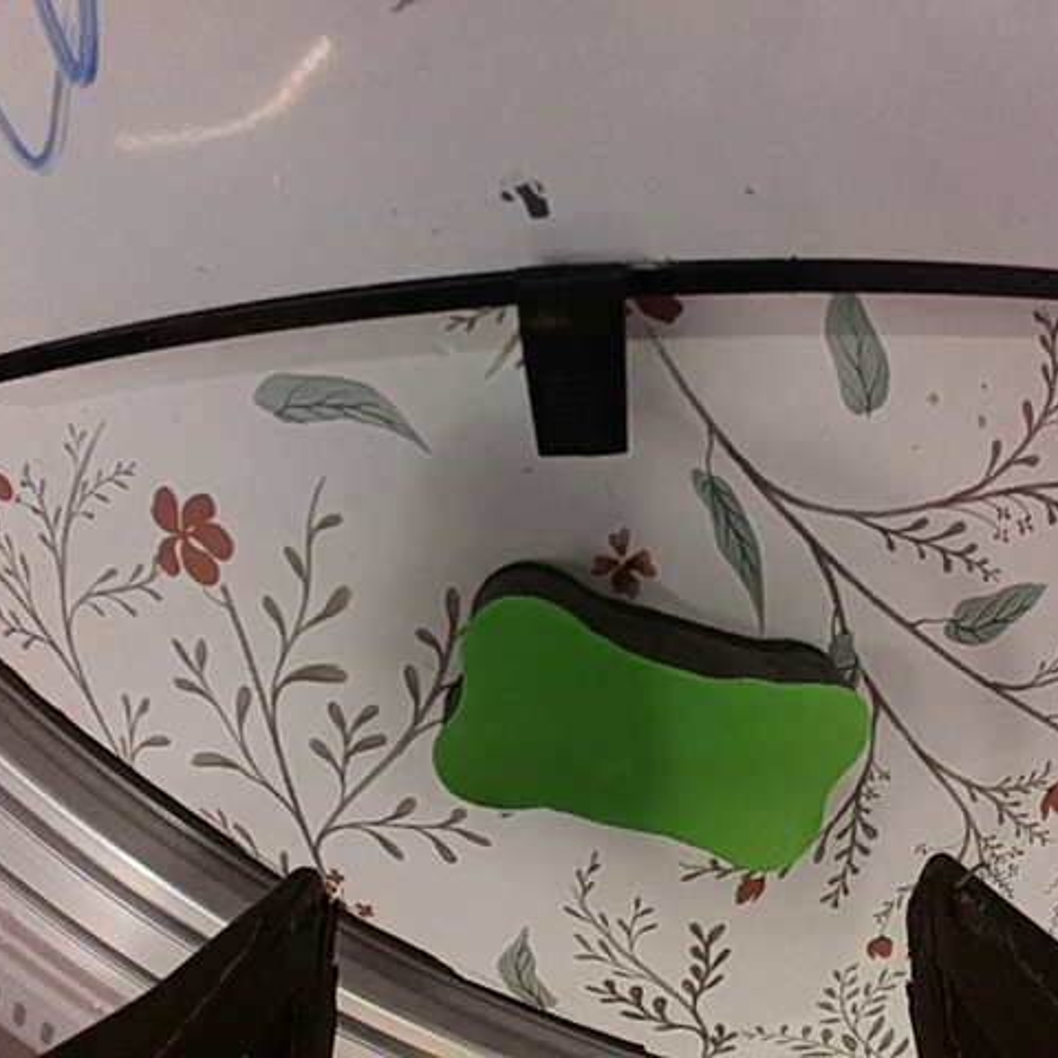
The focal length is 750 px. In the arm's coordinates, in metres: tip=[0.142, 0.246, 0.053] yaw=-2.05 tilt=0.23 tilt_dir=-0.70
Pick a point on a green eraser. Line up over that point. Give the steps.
Green eraser: at (605, 710)
Where the gripper would land: (612, 805)
Error right in the picture ≈ 0.000 m
Error up in the picture ≈ 0.018 m
Picture right, in the arm's axes = (cos(yaw), sin(yaw)) = (cos(-2.05), sin(-2.05)) = (-0.461, -0.887)
Picture up, in the arm's axes = (-sin(yaw), cos(yaw)) = (0.887, -0.461)
Move = error right × picture right + error up × picture up = 0.000 × (-0.461, -0.887) + 0.018 × (0.887, -0.461) = (0.016, -0.008) m
New position = tip + move = (0.142, 0.246) + (0.016, -0.008) = (0.158, 0.238) m
Length of the move = √(0.016² + (-0.008)²) = 0.018 m
Lined up before moving (within 0.02 m)? 0.018 < 0.02, so yes
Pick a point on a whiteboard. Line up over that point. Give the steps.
Whiteboard: at (170, 155)
Where the gripper would land: (612, 805)
Error right in the picture ≈ -0.052 m
Error up in the picture ≈ 0.100 m
Picture right, in the arm's axes = (cos(yaw), sin(yaw)) = (cos(-2.05), sin(-2.05)) = (-0.461, -0.887)
Picture up, in the arm's axes = (-sin(yaw), cos(yaw)) = (0.887, -0.461)
Move = error right × picture right + error up × picture up = -0.052 × (-0.461, -0.887) + 0.100 × (0.887, -0.461) = (0.113, 0.000) m
New position = tip + move = (0.142, 0.246) + (0.113, 0.000) = (0.255, 0.246) m
Length of the move = √(0.113² + 0.000²) = 0.113 m
Lined up before moving (within 0.02 m)? 0.113 ≥ 0.02, so no
